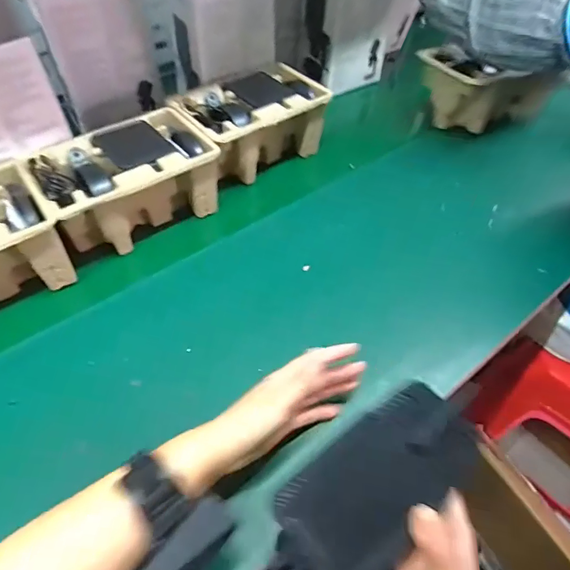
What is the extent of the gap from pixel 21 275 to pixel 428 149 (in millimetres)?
669

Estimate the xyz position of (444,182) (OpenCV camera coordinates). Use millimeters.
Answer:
(266, -170, 706)

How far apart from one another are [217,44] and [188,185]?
244mm

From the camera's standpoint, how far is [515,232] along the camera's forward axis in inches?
24.66

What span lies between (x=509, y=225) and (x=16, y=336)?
69.0 cm

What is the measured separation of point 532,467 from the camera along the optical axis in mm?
1186

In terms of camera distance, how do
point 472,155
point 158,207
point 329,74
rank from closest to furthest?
point 158,207 < point 472,155 < point 329,74

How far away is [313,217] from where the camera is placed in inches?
25.63

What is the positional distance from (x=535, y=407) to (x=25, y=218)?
0.902m

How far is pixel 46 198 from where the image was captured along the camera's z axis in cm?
48.5

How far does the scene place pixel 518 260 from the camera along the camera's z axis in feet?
1.954

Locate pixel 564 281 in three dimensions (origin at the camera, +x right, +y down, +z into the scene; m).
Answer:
(0.372, -0.004, 0.564)

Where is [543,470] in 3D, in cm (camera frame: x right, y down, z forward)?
(70.8, 50.7, 115.6)

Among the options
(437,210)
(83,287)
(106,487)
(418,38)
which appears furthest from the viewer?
(418,38)

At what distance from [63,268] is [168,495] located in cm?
33.2

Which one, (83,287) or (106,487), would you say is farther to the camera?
(83,287)

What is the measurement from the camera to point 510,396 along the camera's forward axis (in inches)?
33.73

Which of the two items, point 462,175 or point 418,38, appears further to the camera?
point 418,38

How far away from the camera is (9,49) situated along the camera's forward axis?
1.549 feet

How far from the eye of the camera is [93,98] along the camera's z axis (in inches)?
27.33

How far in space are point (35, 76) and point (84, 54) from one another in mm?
179

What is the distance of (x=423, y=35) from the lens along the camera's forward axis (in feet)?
3.908

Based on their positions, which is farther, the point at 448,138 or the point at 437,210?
the point at 448,138
